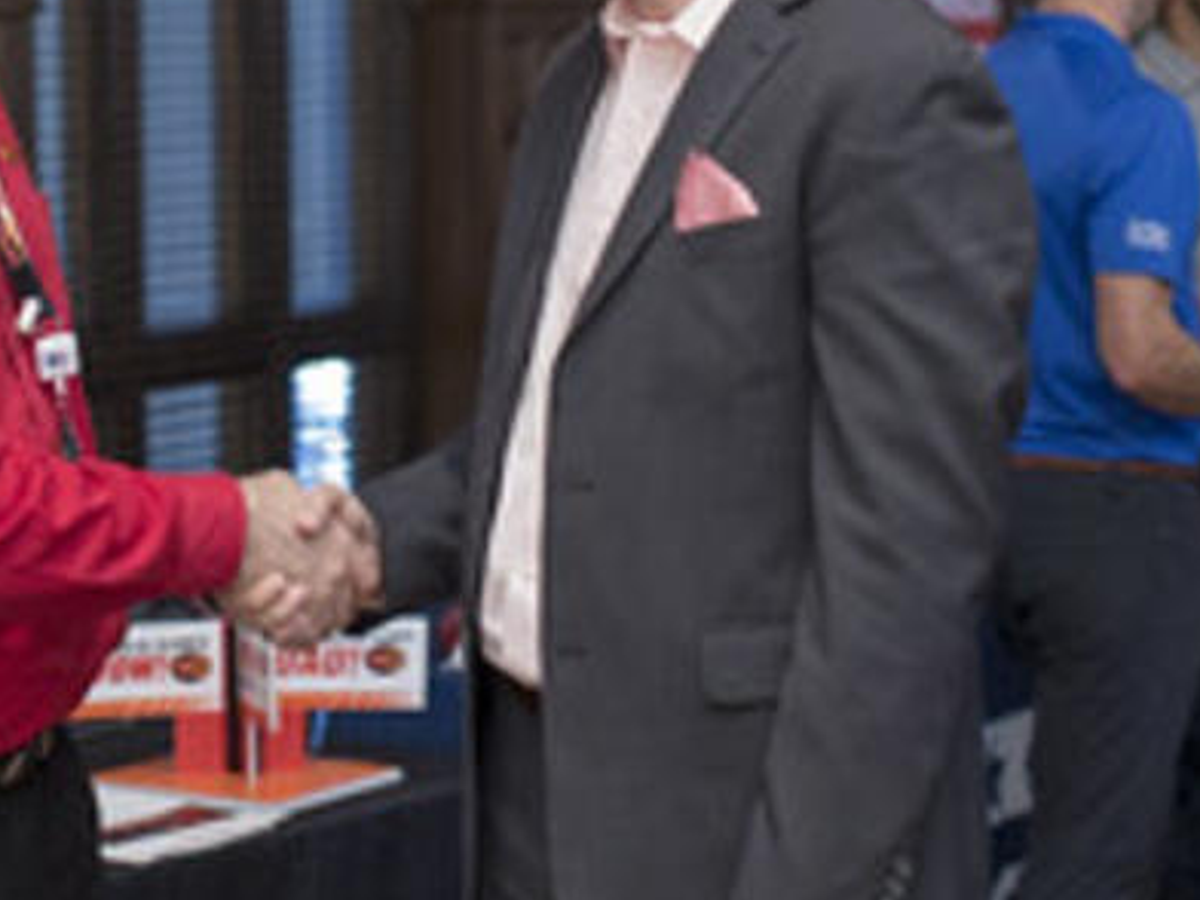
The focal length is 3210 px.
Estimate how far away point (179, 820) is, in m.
3.528
